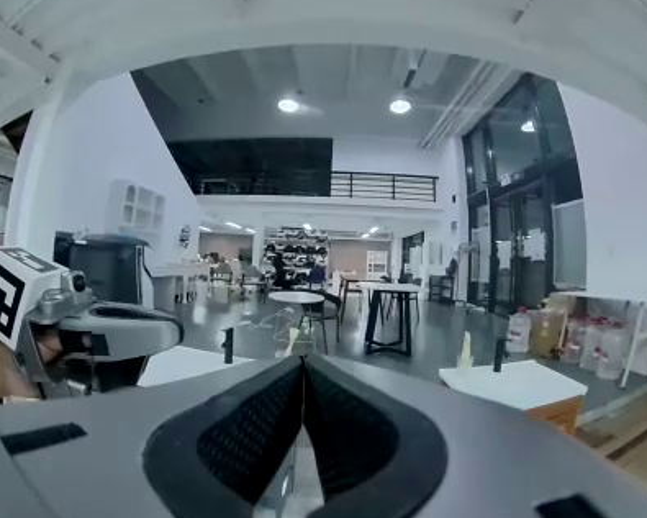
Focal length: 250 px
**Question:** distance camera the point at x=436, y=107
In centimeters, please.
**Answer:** 563.3 cm

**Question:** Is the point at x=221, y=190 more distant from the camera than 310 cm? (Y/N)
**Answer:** Y

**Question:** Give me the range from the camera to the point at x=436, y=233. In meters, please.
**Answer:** 7.307 m

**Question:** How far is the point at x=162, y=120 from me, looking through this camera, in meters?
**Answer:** 6.900 m

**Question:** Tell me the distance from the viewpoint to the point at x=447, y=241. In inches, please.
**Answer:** 260.3 in

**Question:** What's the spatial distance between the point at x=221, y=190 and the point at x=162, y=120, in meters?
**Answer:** 3.522 m

